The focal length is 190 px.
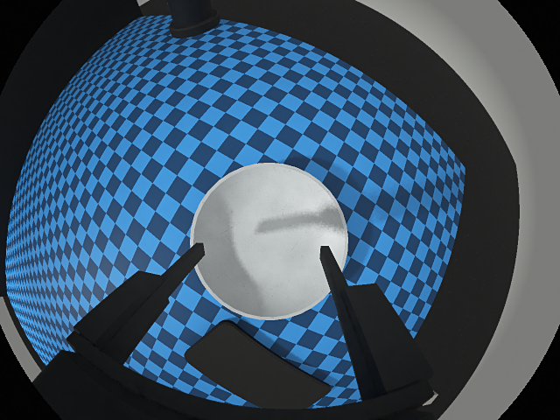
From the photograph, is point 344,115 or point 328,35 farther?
point 328,35

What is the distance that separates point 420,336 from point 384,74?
2.491 meters

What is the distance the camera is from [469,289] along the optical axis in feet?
3.839

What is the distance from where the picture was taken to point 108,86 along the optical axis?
16.3 centimetres

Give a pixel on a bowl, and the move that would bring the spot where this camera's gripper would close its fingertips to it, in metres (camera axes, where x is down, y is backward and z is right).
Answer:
(268,240), offset (-0.002, -0.034, 0.003)

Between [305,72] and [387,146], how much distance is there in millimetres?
137

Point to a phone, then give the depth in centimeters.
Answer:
(253,369), 13.6 centimeters

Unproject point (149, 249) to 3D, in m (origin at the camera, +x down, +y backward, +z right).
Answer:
(0.038, -0.148, -0.126)

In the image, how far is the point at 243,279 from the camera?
0.151 metres

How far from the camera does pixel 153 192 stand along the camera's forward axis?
15.6 centimetres

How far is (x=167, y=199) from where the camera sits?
157 mm

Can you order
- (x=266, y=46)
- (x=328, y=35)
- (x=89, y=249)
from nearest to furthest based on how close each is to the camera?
(x=89, y=249)
(x=266, y=46)
(x=328, y=35)

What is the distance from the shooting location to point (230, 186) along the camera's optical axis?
5.85 inches

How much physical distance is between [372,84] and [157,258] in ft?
1.113

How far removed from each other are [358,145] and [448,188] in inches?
6.61

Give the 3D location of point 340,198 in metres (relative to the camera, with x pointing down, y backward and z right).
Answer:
(-0.011, -0.175, 0.059)

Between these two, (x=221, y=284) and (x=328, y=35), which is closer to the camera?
(x=221, y=284)

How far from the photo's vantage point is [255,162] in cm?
17.0

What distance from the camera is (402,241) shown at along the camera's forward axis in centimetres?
17.7
